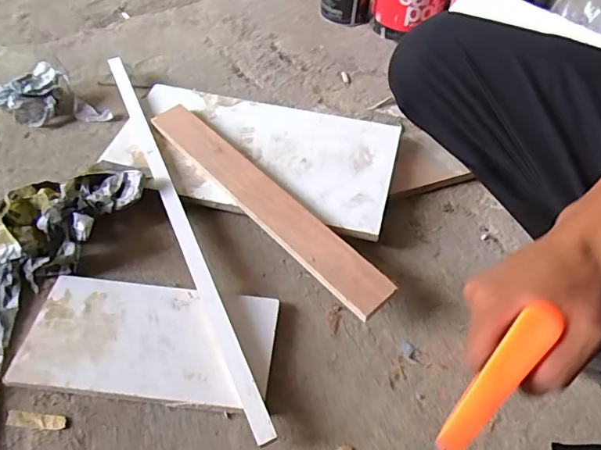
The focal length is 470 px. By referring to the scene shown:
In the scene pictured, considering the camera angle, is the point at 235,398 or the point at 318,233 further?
the point at 318,233

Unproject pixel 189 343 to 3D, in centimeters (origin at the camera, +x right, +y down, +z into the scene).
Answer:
(-12.5, 13.4, 53.9)

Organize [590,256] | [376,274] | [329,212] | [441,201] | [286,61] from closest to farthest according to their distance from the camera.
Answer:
[590,256] → [376,274] → [329,212] → [441,201] → [286,61]

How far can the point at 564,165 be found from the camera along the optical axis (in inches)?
16.81

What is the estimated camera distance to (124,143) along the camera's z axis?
0.73 meters

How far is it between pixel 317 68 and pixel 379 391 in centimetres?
64.7

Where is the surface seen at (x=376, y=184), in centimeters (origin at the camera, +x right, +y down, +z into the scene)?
(11.1, -5.9, 68.4)

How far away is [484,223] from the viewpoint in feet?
2.31

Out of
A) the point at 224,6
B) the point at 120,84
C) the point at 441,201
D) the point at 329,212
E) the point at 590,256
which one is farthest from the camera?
the point at 224,6

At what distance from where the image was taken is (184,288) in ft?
1.94

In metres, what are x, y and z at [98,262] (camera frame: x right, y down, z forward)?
(-0.261, 0.049, 0.621)

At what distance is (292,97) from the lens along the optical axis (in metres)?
0.87

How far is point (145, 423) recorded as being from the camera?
1.652 feet

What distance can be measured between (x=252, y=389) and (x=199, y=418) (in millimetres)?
69

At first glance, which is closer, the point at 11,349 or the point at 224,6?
the point at 11,349

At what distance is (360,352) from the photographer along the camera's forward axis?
56.5 centimetres

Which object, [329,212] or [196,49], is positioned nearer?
[329,212]

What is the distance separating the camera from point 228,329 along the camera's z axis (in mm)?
548

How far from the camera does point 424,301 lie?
61.2 cm

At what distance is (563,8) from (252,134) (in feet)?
2.07

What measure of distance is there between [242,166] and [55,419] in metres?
0.38

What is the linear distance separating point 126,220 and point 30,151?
21.8cm

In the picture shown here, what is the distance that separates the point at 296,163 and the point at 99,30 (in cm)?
56.5
